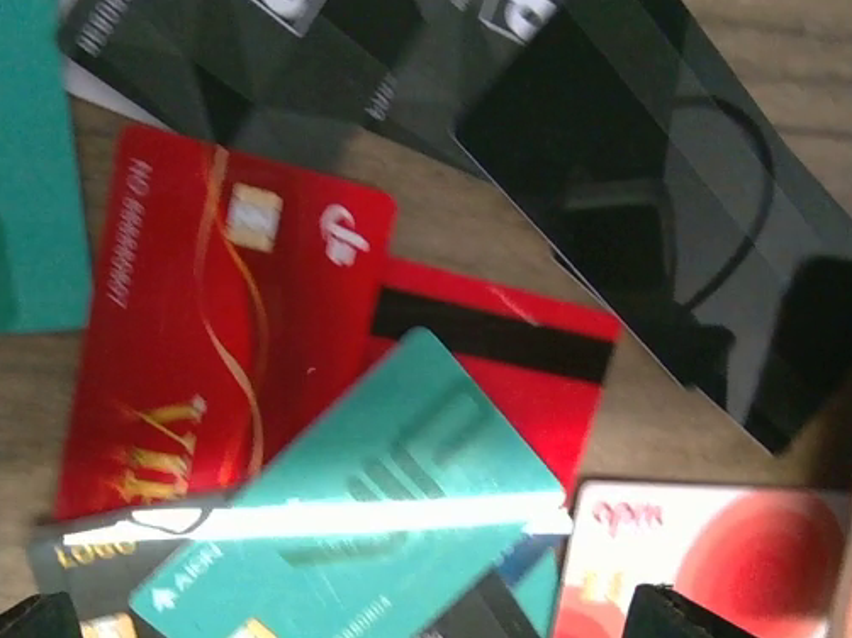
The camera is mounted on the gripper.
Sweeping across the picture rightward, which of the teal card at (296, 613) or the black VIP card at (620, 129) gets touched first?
the teal card
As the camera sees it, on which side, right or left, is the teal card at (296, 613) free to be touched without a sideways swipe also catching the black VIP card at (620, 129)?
left
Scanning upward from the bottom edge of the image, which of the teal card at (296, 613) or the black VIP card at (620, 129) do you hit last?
the black VIP card
